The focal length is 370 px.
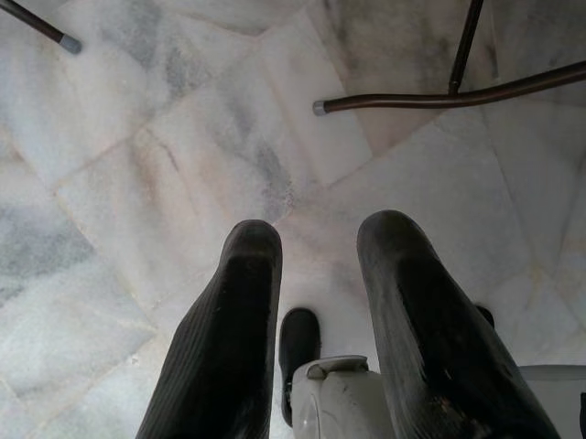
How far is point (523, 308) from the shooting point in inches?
26.63

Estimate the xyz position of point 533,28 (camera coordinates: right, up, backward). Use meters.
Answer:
(0.474, 0.381, -0.729)

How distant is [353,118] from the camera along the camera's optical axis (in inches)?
26.92

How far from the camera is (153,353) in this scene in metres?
0.641

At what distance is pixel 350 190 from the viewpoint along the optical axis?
674 millimetres

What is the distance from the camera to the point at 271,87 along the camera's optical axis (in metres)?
0.681

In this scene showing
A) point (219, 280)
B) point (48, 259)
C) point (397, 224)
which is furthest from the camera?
point (48, 259)

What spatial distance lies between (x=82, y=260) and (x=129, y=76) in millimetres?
343

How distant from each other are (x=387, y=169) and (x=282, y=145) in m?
0.198

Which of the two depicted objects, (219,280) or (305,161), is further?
(305,161)

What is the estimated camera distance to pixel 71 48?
66.0 centimetres

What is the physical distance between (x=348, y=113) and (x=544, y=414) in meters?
0.672

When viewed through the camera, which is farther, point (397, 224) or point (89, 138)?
point (89, 138)

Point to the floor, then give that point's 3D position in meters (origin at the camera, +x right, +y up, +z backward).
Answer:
(137, 155), at (-0.283, 0.115, -0.663)

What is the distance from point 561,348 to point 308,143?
0.603 meters

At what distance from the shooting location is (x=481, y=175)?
0.690m

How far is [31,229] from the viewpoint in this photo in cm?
64.7

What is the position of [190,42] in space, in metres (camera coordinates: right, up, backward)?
(-0.194, 0.329, -0.681)
